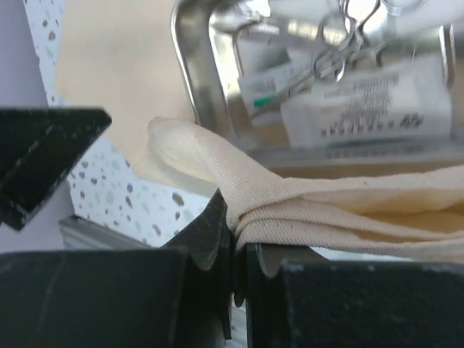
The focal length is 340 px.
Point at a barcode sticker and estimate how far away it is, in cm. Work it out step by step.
Position in the image: (402, 102)
Opposite edges: (280, 108), (449, 95)
Apparent span = √((449 − 280)² + (108 − 95)²) = 169 px
Actual span ≈ 13.1 cm
Distance from the camera = focal length × actual span ÷ apparent span = 340 × 13.1 ÷ 169 = 26.4 cm
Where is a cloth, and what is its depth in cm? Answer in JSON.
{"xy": [324, 216], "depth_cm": 10.3}
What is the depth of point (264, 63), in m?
0.303
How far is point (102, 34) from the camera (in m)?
0.418
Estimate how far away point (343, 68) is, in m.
0.263
